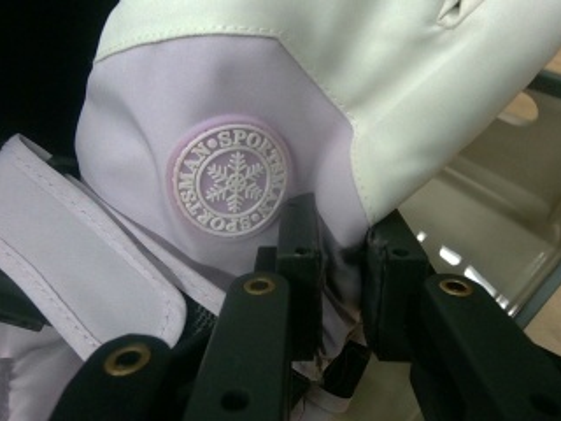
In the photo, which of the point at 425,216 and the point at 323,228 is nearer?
the point at 323,228

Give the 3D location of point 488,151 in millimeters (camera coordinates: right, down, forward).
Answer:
(135, -38, 241)

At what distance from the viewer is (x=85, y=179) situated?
0.09 metres

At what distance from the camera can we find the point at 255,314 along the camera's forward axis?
2.42 inches

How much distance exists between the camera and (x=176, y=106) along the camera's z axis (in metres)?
0.08

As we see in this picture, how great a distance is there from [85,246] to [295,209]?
47 mm

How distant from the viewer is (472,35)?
7.3 centimetres

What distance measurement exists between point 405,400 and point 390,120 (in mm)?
177

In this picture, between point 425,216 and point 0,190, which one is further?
point 425,216

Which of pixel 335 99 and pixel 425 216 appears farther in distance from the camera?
pixel 425 216

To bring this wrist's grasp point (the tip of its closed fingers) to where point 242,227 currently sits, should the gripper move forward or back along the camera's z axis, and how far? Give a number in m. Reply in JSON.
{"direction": "back", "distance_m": 0.023}

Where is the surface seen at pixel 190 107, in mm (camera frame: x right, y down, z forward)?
(-19, -21, 80)

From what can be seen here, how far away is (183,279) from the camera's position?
8.5 centimetres

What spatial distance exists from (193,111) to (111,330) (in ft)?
0.16

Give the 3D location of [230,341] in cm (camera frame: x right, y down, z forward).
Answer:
(-0.7, 1.9, 5.6)

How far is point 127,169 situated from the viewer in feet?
0.28

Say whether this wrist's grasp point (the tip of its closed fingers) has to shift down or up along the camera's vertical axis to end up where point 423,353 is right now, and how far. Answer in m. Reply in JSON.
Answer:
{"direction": "down", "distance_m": 0.022}

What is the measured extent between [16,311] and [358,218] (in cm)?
8.5

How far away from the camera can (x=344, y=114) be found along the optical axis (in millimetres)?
85

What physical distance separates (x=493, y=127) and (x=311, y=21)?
0.624 ft

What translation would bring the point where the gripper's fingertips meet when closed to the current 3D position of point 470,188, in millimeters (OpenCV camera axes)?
(115, -21, 140)

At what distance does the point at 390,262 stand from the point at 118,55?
2.73 inches

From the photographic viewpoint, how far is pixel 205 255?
90mm

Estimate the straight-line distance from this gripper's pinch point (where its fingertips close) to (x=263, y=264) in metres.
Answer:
0.03

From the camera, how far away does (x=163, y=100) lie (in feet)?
0.26
